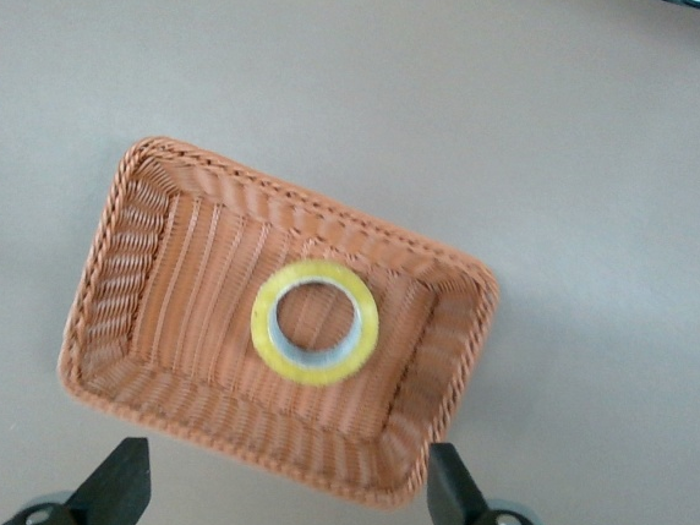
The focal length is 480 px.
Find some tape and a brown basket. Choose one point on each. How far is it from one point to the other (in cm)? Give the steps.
Tape: pixel (304, 366), depth ≈ 42.2 cm
Brown basket: pixel (197, 228), depth ≈ 45.6 cm
Difference across the image ≈ 16.4 cm
Depth difference = 45.6 - 42.2 = 3.4 cm
Straight-line distance = √(difference across the image² + depth difference²) = √(16.4² + 3.4²) = 16.7 cm
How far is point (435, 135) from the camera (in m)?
0.454
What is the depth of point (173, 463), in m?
0.487
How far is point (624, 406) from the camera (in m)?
0.492
